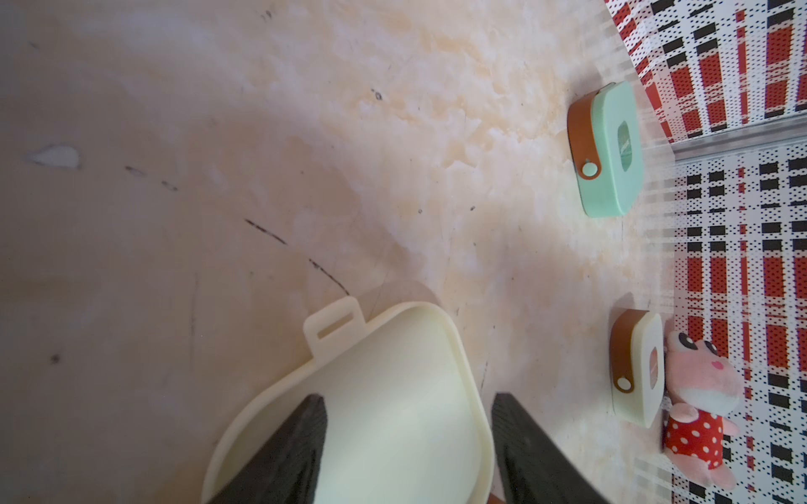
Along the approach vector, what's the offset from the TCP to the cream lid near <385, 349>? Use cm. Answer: 2.8 centimetres along the approach axis.
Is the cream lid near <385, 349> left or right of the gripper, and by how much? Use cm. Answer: 1.0 centimetres to the left, roughly.
